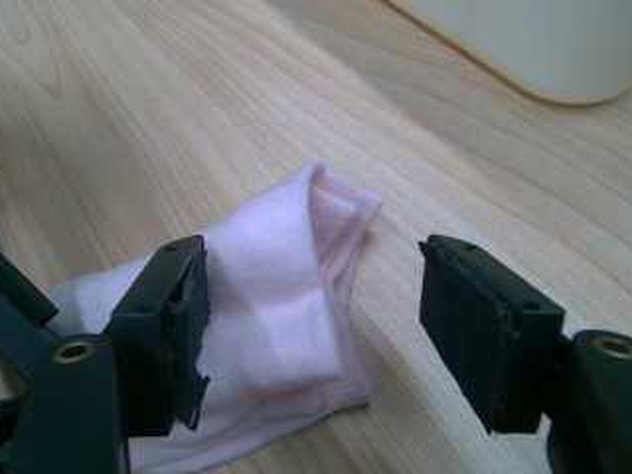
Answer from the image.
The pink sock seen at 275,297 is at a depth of 11 cm.
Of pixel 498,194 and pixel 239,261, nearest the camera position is pixel 239,261.
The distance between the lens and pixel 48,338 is 9 cm.
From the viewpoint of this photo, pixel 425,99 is 17 cm away.
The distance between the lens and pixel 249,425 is 11 cm.
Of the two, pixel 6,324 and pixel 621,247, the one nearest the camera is pixel 6,324.
